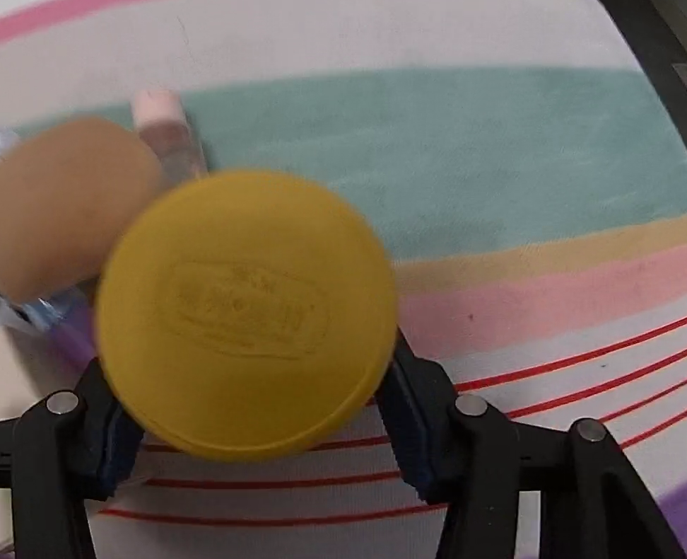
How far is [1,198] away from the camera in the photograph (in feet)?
0.317

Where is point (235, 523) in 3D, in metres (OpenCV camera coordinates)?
(-0.029, 0.078, 0.118)

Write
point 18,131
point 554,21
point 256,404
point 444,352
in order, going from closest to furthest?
point 256,404, point 444,352, point 18,131, point 554,21

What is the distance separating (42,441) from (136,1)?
9.17 inches

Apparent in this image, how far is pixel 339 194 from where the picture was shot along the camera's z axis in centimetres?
15.3

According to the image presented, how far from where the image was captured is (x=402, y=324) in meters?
0.140

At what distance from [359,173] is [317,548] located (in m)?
0.129

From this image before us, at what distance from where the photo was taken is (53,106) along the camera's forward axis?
0.163 metres

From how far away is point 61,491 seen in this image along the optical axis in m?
0.054

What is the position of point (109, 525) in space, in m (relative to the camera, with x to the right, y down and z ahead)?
(-0.071, 0.086, 0.114)

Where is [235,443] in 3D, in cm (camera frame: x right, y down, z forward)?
(-1.8, 3.1, 7.5)

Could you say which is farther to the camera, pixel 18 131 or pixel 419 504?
pixel 18 131

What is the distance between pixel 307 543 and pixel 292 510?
0.48 inches

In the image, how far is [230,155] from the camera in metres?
0.157

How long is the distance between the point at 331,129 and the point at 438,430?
120mm

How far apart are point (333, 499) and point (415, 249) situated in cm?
8.5

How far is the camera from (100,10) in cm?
18.5

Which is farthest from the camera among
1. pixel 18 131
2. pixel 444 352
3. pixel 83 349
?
pixel 18 131

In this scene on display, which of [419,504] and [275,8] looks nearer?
[419,504]

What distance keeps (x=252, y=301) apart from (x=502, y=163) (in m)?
0.122

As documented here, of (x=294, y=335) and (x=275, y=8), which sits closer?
(x=294, y=335)

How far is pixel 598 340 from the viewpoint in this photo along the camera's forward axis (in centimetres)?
13.9

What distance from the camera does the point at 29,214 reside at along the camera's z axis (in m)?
0.099
